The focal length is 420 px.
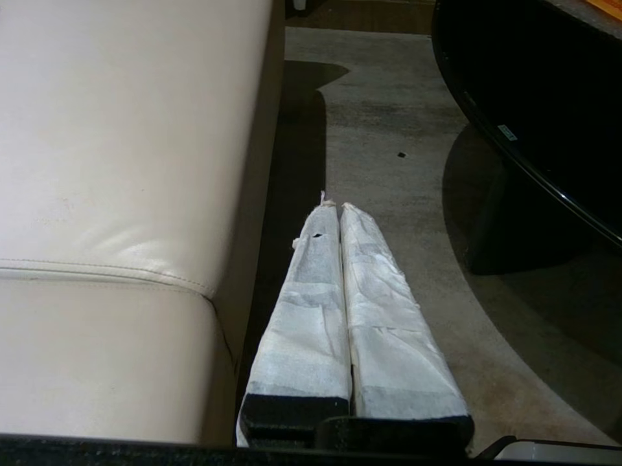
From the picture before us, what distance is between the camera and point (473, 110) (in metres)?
0.480

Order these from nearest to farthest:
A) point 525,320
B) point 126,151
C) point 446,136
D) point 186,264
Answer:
point 186,264
point 126,151
point 525,320
point 446,136

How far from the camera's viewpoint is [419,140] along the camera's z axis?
1.079 m

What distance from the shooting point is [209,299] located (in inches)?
13.84

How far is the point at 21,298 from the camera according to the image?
31.9 centimetres

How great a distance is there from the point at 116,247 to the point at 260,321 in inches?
17.09

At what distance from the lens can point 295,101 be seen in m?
1.154

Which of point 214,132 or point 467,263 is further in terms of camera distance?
point 467,263

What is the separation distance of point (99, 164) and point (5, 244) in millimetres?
109

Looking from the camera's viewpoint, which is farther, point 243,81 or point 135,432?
point 243,81

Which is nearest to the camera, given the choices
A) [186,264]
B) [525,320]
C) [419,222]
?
[186,264]

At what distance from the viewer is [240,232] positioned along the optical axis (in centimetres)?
41.8

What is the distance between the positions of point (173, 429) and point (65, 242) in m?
0.188

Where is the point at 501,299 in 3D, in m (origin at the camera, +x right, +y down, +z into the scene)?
(0.368, 0.130, 0.818)

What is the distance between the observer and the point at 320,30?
1.386 meters

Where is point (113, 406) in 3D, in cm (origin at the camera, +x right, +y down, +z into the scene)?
(-13.2, 11.7, 27.2)

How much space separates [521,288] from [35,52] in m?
0.882

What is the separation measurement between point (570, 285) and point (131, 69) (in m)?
0.861

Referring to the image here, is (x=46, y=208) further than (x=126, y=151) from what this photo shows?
No

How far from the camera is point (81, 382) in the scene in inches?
11.01

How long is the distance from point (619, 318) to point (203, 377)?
83.6cm

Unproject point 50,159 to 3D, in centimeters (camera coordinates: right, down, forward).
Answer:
(-25.5, -7.2, 40.1)

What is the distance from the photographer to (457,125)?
3.678 feet
